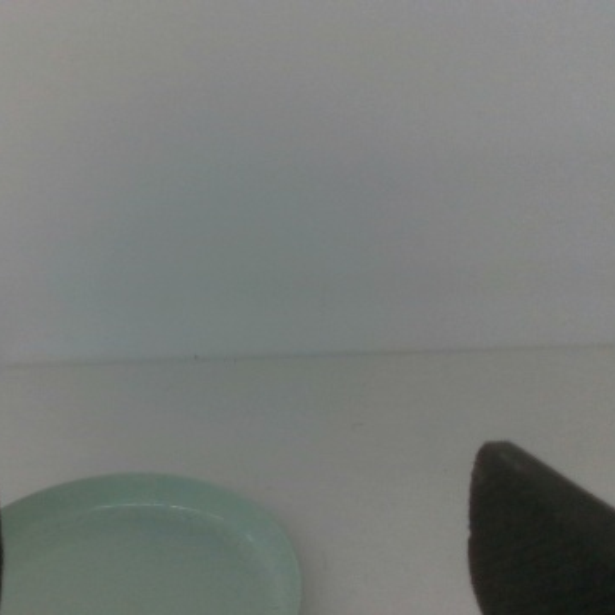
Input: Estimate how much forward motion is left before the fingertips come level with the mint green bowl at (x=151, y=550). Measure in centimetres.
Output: I'd say 24.2 cm.
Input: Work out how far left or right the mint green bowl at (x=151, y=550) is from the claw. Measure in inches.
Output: Around 1.4 in left.
